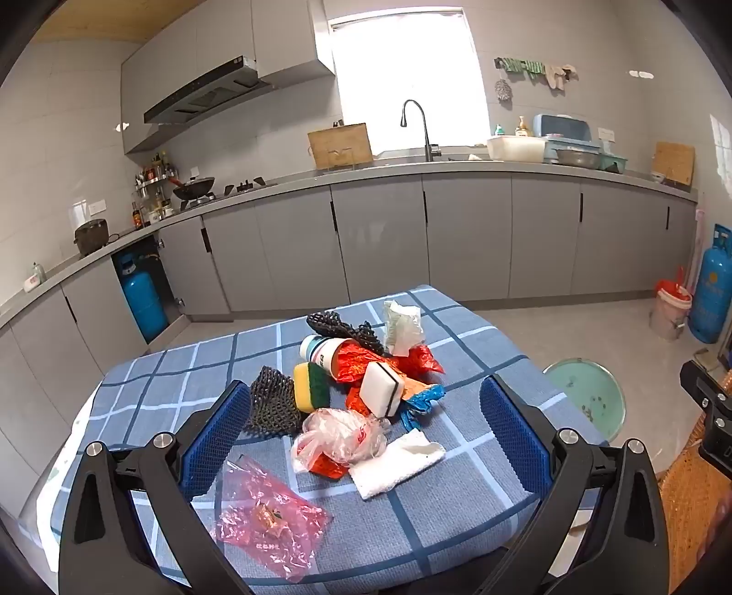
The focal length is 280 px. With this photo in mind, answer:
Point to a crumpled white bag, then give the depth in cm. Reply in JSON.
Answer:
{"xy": [403, 327], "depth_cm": 37.2}

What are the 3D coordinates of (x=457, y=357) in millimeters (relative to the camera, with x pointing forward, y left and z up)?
(447, -158, -94)

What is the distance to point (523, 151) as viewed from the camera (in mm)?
1019

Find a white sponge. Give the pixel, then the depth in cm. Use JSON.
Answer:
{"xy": [382, 389], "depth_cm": 33.2}

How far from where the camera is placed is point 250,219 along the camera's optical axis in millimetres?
1384

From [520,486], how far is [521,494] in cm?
1.0

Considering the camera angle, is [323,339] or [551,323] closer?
[323,339]

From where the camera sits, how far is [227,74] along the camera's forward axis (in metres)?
1.070

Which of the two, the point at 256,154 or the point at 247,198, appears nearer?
the point at 247,198

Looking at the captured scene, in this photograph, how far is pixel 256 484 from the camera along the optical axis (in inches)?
10.00

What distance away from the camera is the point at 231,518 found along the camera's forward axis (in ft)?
0.739

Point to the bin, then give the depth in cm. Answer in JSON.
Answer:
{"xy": [586, 398], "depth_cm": 47.9}

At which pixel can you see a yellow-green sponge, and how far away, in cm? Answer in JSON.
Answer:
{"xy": [311, 387], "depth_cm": 36.1}

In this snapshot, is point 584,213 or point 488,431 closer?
point 488,431

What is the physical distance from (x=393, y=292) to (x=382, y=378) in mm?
1135

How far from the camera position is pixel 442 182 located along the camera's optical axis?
3.792 feet

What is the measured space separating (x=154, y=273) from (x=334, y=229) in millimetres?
1411

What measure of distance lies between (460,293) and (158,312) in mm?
1957

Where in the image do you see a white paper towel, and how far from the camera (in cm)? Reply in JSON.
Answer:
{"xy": [396, 462], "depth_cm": 27.8}

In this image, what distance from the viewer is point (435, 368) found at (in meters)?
0.380

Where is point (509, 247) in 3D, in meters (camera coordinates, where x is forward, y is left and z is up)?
(1.238, -0.720, 0.260)

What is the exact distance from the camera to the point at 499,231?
3.978 ft

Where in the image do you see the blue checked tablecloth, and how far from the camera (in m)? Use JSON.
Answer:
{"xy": [458, 494], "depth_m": 0.241}
